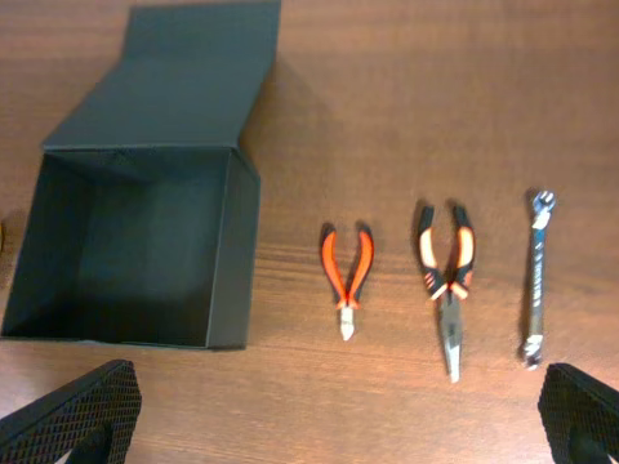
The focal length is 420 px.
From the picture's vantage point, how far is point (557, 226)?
39.4 cm

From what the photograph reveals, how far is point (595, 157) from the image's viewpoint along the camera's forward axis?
1.323 ft

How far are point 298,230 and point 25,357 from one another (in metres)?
0.322

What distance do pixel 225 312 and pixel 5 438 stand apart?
1.037 feet

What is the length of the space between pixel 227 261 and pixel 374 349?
0.531 feet

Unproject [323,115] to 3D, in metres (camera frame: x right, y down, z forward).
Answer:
(0.016, -0.132, 0.472)

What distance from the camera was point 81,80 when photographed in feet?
1.801

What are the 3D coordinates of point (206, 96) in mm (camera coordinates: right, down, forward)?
(-108, -145, 453)

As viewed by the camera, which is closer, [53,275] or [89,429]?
[89,429]

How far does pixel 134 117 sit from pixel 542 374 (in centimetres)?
46.7

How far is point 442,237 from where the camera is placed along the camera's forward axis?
41.2 cm

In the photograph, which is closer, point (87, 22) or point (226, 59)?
point (226, 59)

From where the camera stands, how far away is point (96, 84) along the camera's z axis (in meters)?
0.543

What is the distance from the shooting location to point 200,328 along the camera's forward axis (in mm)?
432

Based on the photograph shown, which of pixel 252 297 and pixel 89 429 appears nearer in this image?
pixel 89 429

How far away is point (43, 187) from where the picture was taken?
428 mm

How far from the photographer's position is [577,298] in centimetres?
37.4

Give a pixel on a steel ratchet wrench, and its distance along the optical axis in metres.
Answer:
[537,279], 0.382 metres
